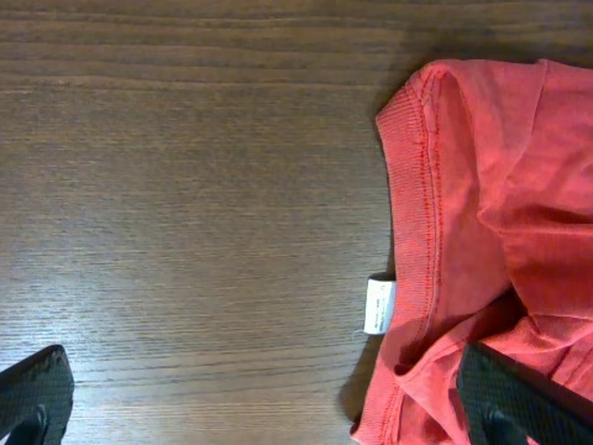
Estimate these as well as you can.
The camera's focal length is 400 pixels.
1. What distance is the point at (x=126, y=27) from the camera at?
152 millimetres
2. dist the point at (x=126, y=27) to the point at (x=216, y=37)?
35 millimetres
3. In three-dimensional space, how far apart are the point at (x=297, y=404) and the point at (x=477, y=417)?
164 millimetres
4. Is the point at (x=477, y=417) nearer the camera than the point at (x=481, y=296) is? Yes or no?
yes
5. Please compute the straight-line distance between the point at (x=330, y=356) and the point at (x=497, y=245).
103 millimetres
